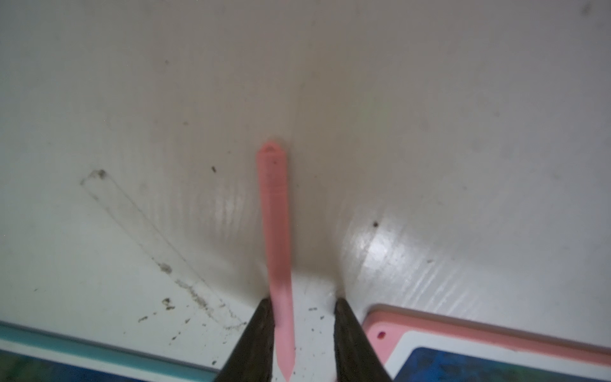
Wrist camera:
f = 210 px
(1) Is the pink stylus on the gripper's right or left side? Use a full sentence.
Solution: Relative to the end effector, the pink stylus falls on the left.
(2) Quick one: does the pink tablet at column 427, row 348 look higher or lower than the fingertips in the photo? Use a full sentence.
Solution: In the photo, the pink tablet at column 427, row 348 appears lower than the fingertips.
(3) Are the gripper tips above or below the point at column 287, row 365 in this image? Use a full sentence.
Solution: In the image, the gripper tips are above the point at column 287, row 365.
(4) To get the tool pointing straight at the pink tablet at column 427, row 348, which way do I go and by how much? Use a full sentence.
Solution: Getting the TCP in line with the pink tablet at column 427, row 348 takes 5.7 centimeters right and 1.8 centimeters down.
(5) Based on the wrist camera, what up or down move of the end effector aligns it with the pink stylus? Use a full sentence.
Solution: In the tool frame, the pink stylus's up/down displacement from the approach line is 6.7 centimeters up.
